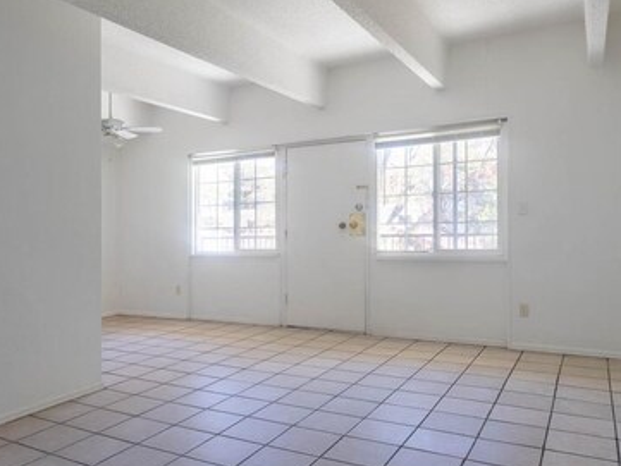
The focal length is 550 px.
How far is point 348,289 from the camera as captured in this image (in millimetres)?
5887

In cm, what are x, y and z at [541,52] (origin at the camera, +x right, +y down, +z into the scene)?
(195, -155, 509)

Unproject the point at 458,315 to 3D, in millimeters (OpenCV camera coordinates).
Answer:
(1363, 787, 5380)

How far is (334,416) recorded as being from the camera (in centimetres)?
319

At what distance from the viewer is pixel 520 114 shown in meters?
5.16

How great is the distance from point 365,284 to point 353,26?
2.51 m

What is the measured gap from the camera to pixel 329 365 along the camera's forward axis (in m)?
4.45

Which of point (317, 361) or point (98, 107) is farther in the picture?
point (317, 361)

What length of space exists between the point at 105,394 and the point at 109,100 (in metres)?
4.19

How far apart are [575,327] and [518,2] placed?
2.69 meters

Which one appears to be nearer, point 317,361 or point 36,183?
point 36,183

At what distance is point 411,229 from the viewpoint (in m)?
5.64

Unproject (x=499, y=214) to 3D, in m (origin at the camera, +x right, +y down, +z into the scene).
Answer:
(1.69, -0.16, 5.28)

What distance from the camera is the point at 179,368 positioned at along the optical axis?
4249 millimetres

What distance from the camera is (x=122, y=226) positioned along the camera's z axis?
7197 millimetres

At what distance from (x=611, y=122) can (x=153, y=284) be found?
5235 millimetres

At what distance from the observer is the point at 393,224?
18.8 ft

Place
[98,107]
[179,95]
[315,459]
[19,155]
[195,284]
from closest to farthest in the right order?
[315,459] → [19,155] → [98,107] → [179,95] → [195,284]

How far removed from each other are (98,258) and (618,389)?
358cm

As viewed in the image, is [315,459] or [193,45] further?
[193,45]

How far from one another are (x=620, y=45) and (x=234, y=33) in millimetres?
3108

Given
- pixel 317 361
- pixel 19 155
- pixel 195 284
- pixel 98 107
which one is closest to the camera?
pixel 19 155

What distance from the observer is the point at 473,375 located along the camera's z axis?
13.7ft
